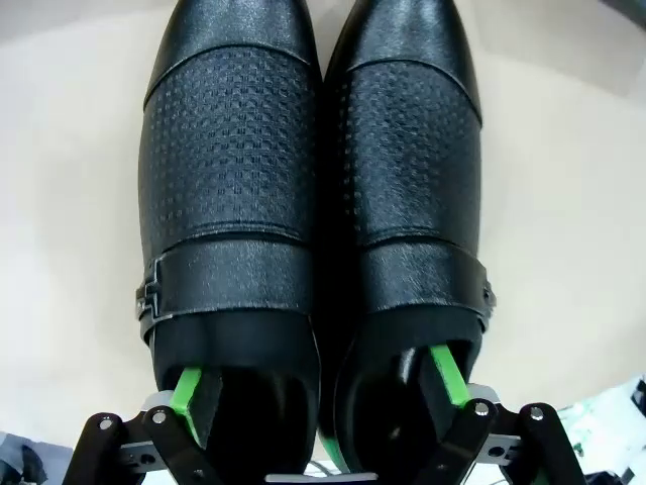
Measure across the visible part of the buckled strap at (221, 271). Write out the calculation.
True span ~ 2.3 cm
Endpoints: (217, 241), (226, 309)
Span in pixels = sqrt((226 - 217)**2 + (309 - 241)**2) = 69 px
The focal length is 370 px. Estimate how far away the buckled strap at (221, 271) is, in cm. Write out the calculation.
Depth = focal length * true span / span in pixels = 370 * 2.3 / 69 = 12.3 cm
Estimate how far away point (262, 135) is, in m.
0.128
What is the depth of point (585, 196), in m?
0.230
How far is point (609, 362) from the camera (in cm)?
30.1
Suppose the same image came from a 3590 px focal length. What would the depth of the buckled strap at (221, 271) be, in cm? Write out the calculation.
Depth = focal length * true span / span in pixels = 3590 * 2.3 / 69 = 119.7 cm
